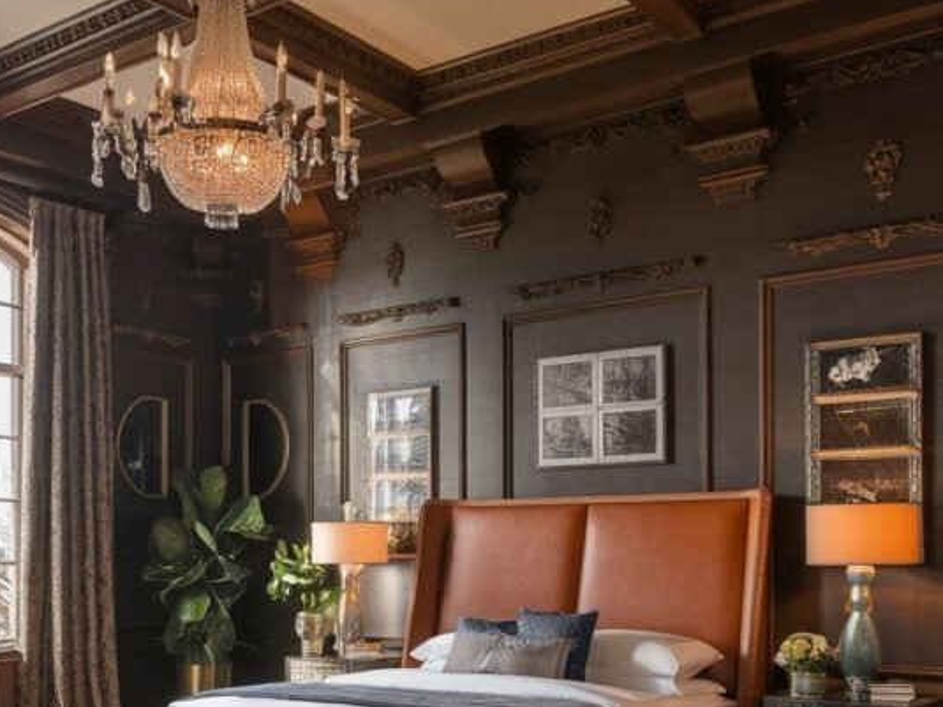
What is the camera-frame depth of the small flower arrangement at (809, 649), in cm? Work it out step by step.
Opposite edges: (775, 652), (836, 652)
True size across the line of sight ≈ 25.6 cm
Size in the image = 836 - 775 = 61 px
Focal length ≈ 1380 px
Depth = focal length × true size / size in the image = 1380 × 25.6 / 61 = 579.1 cm
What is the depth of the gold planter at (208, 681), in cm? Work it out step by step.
Opposite edges: (178, 679), (231, 679)
True size across the line of sight ≈ 32.3 cm
Size in the image = 231 - 178 = 53 px
Depth = focal length × true size / size in the image = 1380 × 32.3 / 53 = 841.0 cm
